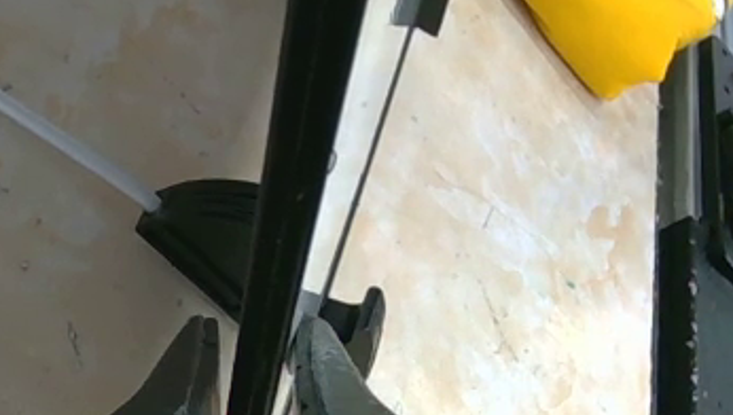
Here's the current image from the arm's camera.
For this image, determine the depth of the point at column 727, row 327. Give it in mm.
461

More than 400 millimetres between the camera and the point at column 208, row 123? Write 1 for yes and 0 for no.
0

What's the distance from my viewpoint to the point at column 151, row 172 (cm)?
23.9

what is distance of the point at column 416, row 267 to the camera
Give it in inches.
12.2

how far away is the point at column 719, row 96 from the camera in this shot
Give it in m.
0.562

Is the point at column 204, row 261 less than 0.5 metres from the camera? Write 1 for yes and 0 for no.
1

